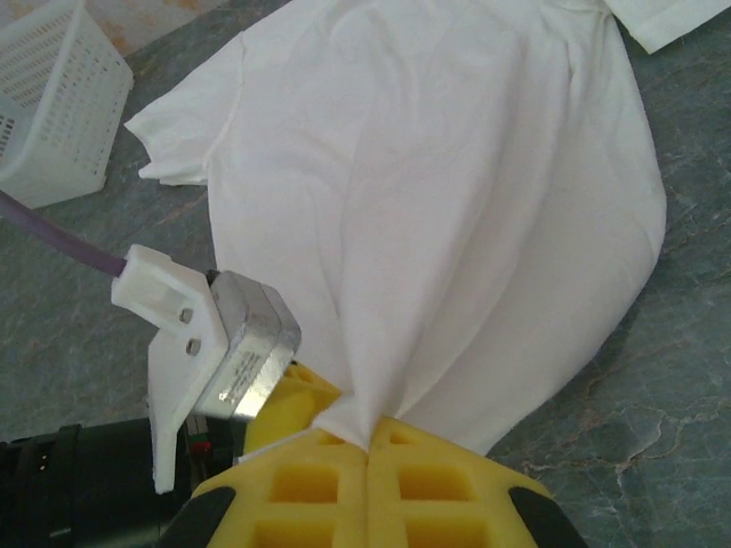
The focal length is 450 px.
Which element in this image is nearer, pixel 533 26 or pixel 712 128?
pixel 712 128

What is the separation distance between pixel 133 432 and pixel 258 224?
10.48 inches

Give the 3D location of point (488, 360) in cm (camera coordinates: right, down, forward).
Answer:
(6.5, 5.0, 24.6)

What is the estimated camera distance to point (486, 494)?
6.2 centimetres

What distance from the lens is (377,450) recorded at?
0.246ft

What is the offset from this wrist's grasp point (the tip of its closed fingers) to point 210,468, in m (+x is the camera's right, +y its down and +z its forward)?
(-0.066, 0.046, 0.088)

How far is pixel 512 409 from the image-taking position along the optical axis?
0.242 m

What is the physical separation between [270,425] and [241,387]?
0.293 feet

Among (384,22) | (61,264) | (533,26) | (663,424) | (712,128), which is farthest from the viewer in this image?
(61,264)

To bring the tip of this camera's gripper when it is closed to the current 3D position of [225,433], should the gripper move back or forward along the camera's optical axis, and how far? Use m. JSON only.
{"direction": "forward", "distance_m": 0.093}

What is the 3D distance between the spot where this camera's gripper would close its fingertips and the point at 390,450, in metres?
0.019

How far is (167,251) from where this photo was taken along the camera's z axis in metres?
0.466

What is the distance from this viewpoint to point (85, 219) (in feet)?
1.838

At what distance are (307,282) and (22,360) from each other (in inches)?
15.81

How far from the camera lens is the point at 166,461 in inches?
6.13

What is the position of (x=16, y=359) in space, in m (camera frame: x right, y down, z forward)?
(-0.422, 0.106, 0.527)

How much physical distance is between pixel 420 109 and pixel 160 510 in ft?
1.002

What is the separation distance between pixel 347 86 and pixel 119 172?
1.084 feet

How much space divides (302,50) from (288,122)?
8.8 centimetres

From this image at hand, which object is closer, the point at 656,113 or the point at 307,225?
the point at 656,113

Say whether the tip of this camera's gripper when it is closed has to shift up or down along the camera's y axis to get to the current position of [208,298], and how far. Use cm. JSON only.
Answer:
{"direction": "up", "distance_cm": 2.5}

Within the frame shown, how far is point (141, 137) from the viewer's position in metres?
0.540

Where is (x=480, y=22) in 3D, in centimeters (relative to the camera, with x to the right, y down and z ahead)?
(9.0, -20.2, 36.1)

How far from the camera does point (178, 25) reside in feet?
2.012

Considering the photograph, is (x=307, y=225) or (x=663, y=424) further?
(x=307, y=225)

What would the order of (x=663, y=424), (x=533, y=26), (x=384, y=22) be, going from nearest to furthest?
(x=663, y=424), (x=533, y=26), (x=384, y=22)

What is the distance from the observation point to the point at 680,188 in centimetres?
26.9
